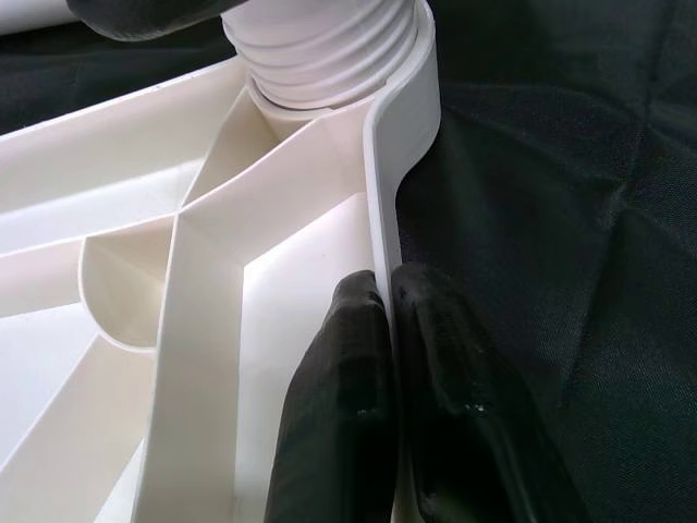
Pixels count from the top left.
Pixel (624, 301): how much farther than pixel (444, 356)? [mm] Answer: 50 millimetres
Pixel (598, 306): how much farther than pixel (428, 401)? [mm] Answer: 52 millimetres
Pixel (648, 96): how much farther than pixel (401, 99)? [mm] Answer: 24 millimetres
I need the actual distance from pixel (598, 306) to pixel (624, 301), not the on-screen one. [mm] Answer: 6 millimetres
Give me the range from the camera to pixel (80, 477). [mm] Answer: 125 millimetres
